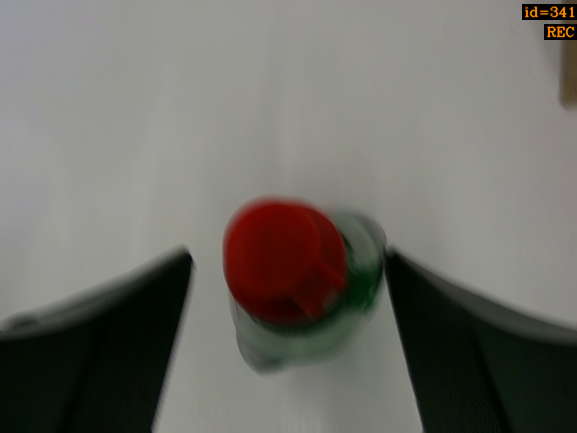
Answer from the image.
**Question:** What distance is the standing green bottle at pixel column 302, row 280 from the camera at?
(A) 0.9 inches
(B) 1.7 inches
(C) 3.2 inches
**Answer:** C

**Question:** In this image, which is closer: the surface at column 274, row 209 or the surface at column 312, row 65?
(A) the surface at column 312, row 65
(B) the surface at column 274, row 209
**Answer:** B

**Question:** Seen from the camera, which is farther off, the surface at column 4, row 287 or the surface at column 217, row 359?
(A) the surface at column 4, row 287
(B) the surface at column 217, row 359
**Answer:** A

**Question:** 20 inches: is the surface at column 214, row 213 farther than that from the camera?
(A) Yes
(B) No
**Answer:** B

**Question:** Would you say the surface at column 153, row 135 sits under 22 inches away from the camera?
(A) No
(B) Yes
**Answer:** B

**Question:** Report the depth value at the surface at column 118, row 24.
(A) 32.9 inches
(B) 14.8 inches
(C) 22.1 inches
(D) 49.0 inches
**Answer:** B

